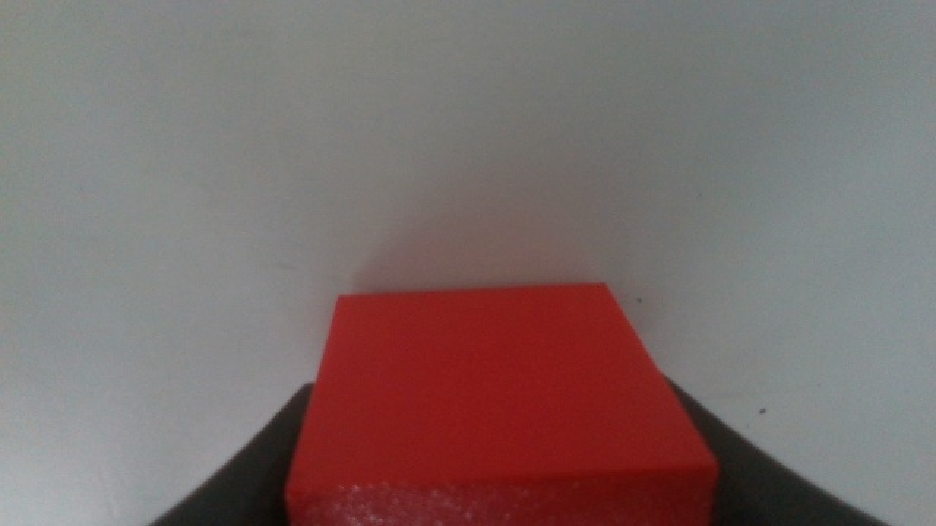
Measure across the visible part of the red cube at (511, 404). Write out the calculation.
Actual size ≈ 4.9 cm
Opposite edges: (310, 404), (679, 404)
Apparent size = 679 - 310 = 369 px
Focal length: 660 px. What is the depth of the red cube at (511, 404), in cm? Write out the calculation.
Distance from the camera = focal length × actual size / apparent size = 660 × 4.9 / 369 = 8.8 cm
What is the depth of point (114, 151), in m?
0.105
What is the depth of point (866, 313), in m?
0.130
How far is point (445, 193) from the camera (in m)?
0.112
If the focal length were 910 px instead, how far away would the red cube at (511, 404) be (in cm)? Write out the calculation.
Distance from the camera = focal length × actual size / apparent size = 910 × 4.9 / 369 = 12.1 cm
